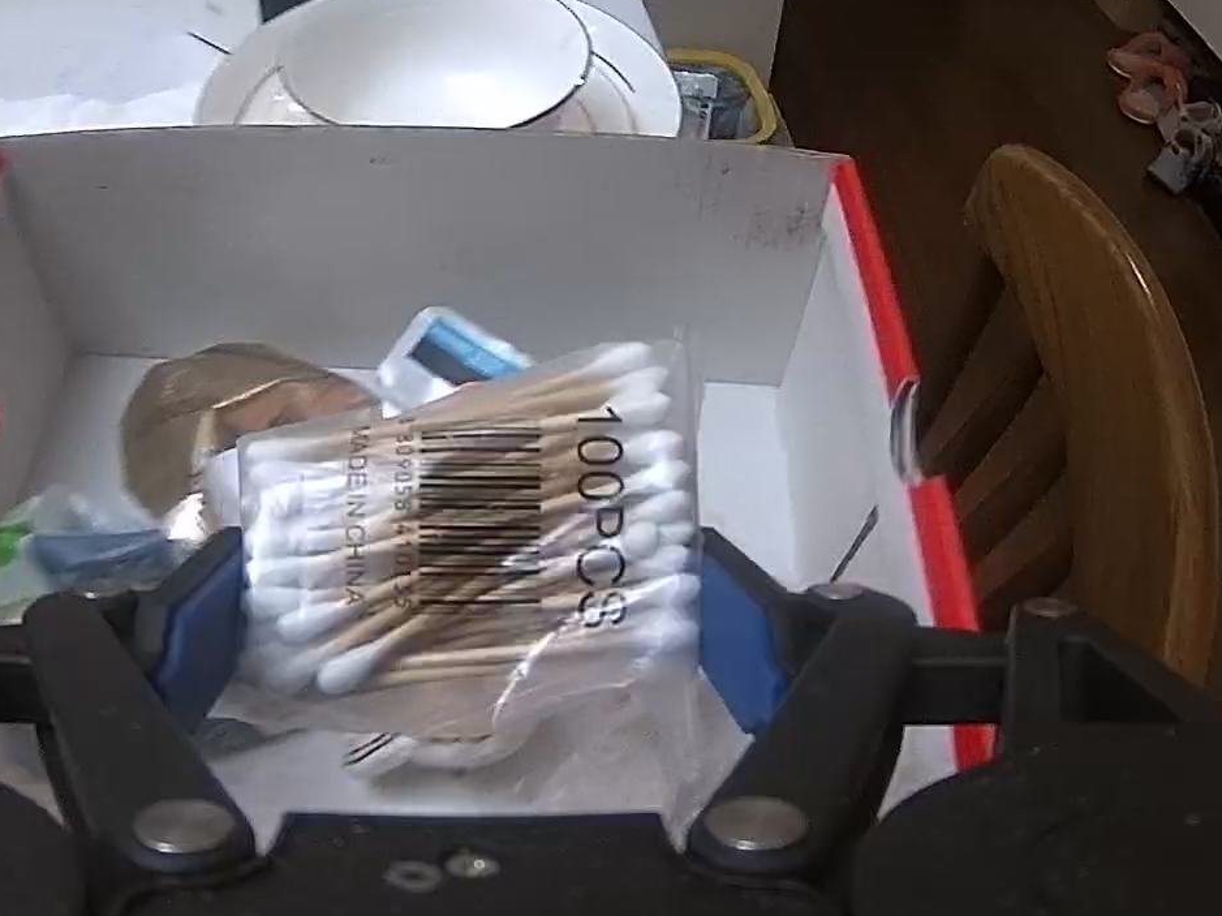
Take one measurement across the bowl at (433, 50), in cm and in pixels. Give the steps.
Real size ~ 11.5 cm
Opposite edges: (286, 45), (592, 52)
Apparent size = sqrt((592 - 286)**2 + (52 - 45)**2) = 306 px
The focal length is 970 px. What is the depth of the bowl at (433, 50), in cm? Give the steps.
Depth = focal length * real size / apparent size = 970 * 11.5 / 306 = 36.5 cm
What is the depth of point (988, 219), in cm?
44.7
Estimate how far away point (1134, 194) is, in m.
1.575
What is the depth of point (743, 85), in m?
1.291
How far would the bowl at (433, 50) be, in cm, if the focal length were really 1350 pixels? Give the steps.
Depth = focal length * real size / apparent size = 1350 * 11.5 / 306 = 50.7 cm
